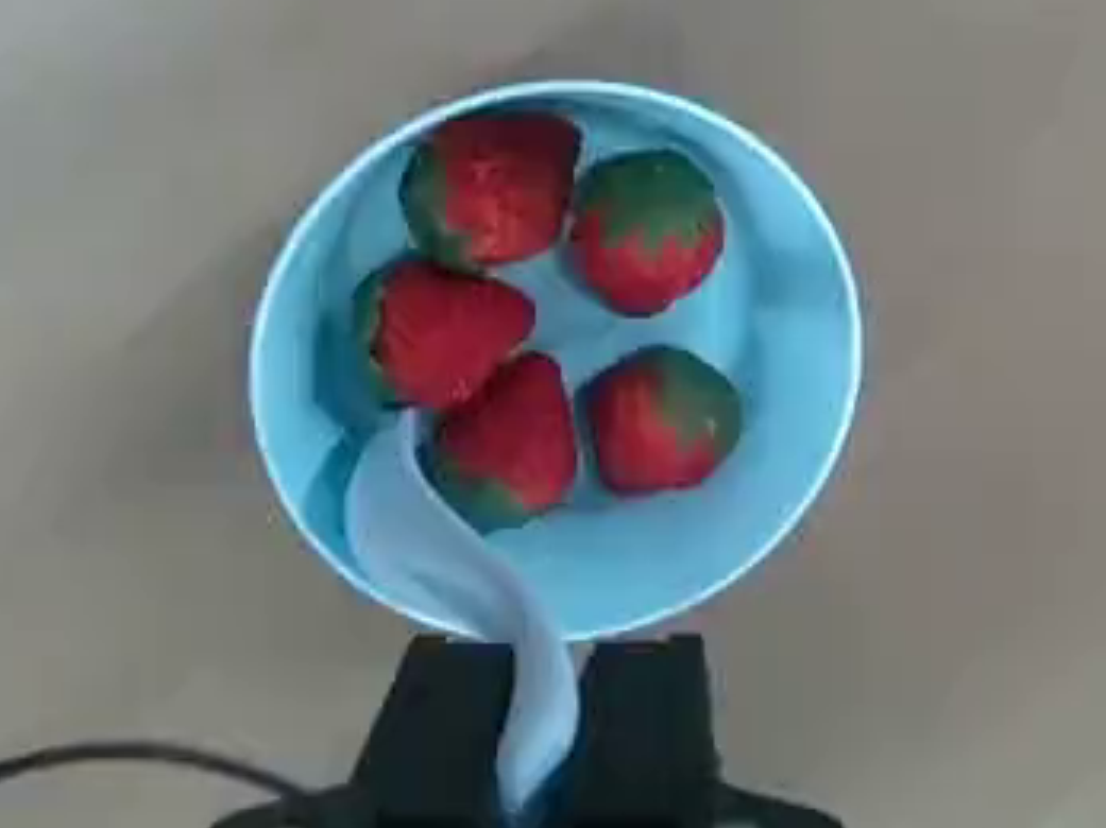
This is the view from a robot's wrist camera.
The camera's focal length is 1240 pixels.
<question>Check whether the width of the strawberry near [486, 186] is under 0.08 m. True or false?</question>
<answer>True.</answer>
<question>From where the camera stands, is the blue bowl near [613, 562] or the strawberry near [486, 186] closer?</question>
<answer>The strawberry.</answer>
